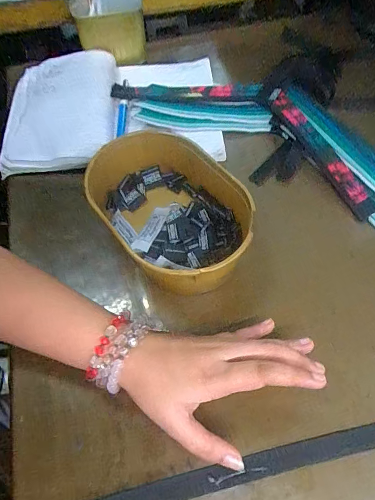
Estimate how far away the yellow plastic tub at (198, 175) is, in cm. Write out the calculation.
Endpoints: (98, 150), (233, 268)
Real span: about 19.1 cm
Span in the image = sqrt((233 - 98)^2 + (268 - 150)^2) = 179 px
Focal length: about 350 px
Distance = focal length * real span / span in the image = 350 * 19.1 / 179 = 37.3 cm
